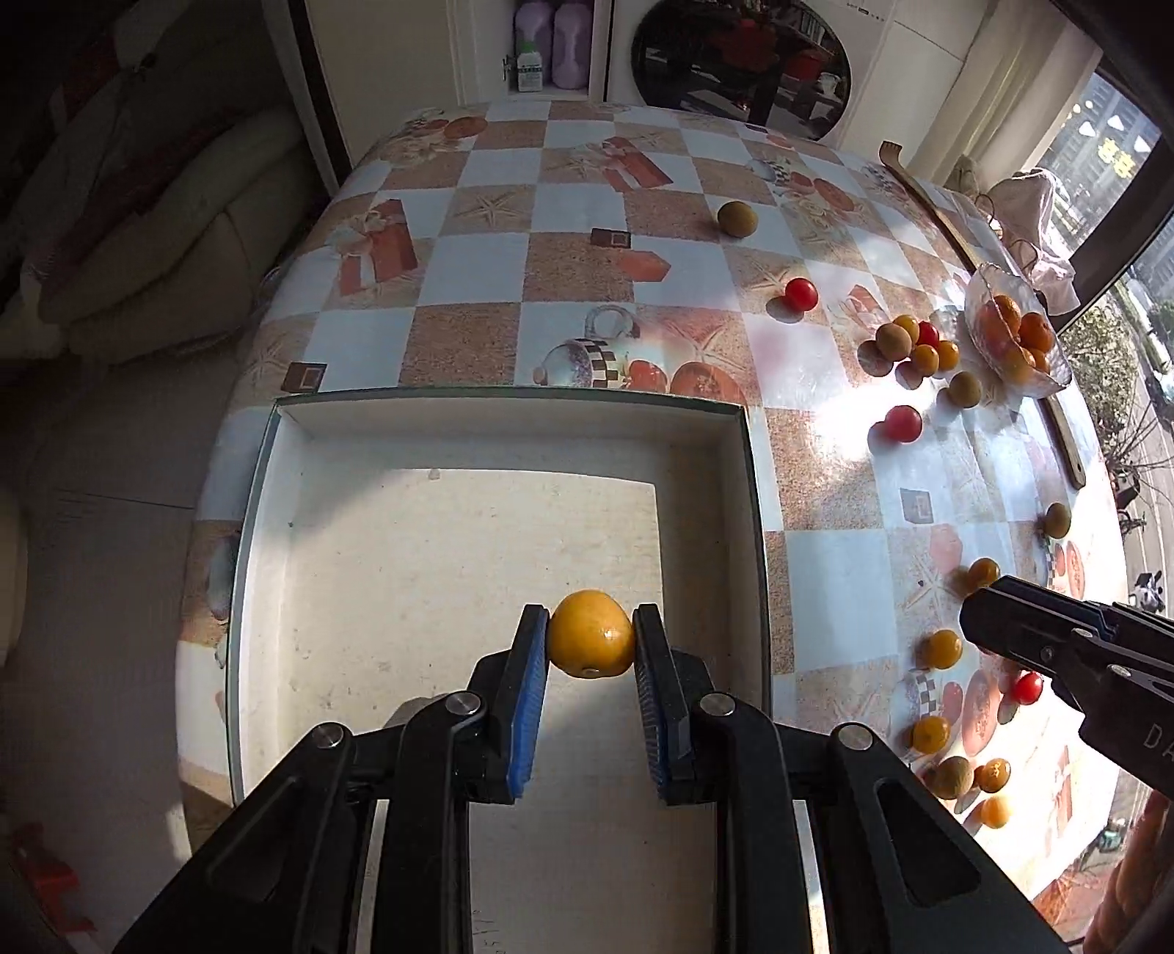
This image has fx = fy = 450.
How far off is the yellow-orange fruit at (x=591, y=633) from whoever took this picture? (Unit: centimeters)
10.8
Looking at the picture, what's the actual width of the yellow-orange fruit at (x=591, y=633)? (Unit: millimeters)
22
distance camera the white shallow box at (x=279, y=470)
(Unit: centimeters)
17.3
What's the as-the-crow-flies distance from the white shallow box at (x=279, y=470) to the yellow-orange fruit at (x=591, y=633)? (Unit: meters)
0.165
